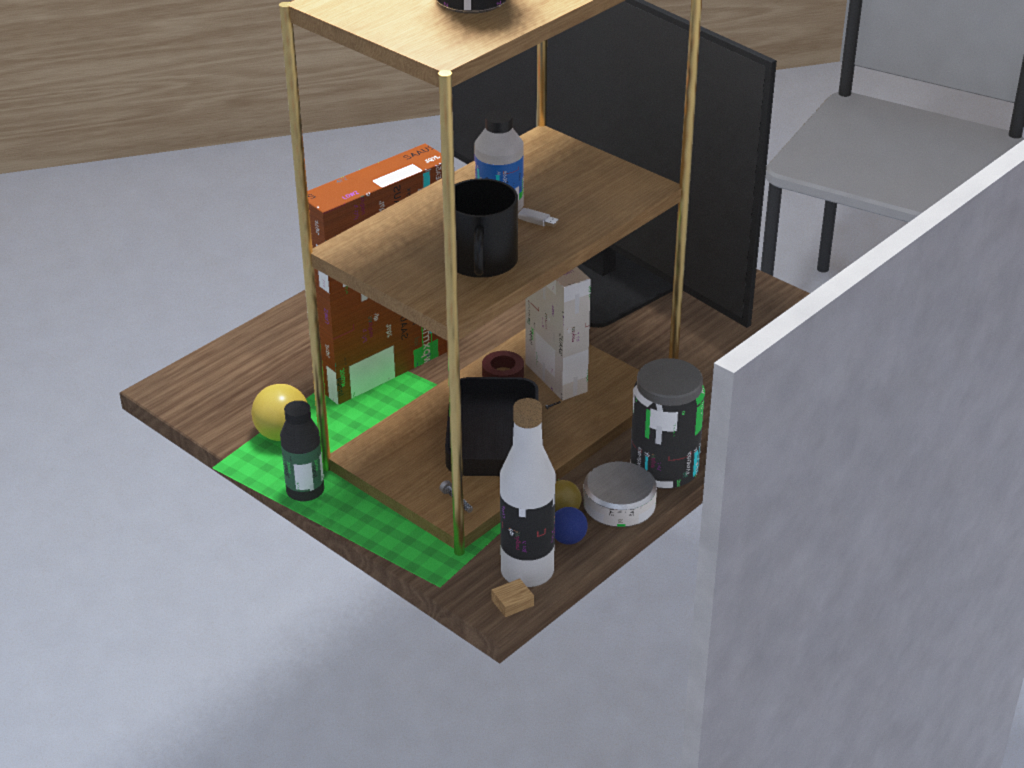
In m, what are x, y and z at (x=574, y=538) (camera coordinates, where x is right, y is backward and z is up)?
(0.071, -1.967, -0.175)

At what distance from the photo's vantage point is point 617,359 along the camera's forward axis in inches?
88.30

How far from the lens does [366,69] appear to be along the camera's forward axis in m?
4.56

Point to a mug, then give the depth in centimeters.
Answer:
(486, 227), 183.1 centimeters

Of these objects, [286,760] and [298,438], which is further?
[286,760]

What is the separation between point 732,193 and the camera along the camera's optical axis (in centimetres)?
212.2

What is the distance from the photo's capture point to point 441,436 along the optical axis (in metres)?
2.12

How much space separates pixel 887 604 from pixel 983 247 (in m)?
0.44

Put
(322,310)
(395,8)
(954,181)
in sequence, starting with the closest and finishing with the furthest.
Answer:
(395,8) < (322,310) < (954,181)

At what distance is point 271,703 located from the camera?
3007 mm

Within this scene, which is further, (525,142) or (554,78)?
(554,78)

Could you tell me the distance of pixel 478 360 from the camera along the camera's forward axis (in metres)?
2.24

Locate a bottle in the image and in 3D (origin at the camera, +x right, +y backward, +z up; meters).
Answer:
(527,501), at (0.017, -1.857, -0.126)

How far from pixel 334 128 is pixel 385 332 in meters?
2.54

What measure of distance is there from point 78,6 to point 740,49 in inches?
104.51

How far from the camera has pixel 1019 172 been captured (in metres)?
1.68

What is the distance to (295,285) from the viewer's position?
404.0 cm

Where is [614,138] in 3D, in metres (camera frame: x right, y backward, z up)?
(0.133, -2.253, 0.319)

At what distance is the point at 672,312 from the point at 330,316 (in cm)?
41.8
